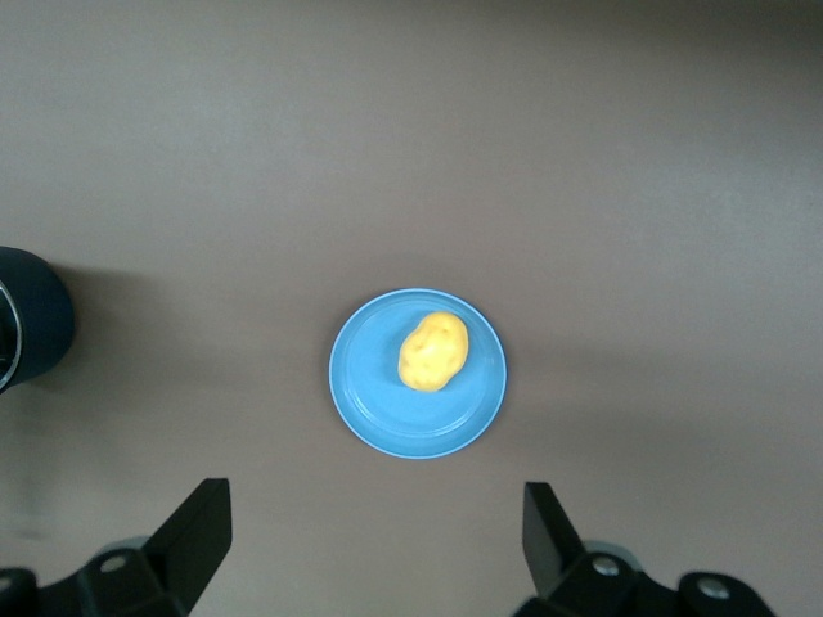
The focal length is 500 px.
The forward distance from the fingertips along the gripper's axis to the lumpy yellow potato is 35.9cm.
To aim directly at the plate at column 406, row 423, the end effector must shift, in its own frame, down.
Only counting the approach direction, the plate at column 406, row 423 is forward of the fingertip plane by 40.6cm.
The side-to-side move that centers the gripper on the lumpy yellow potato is 3.6cm right.
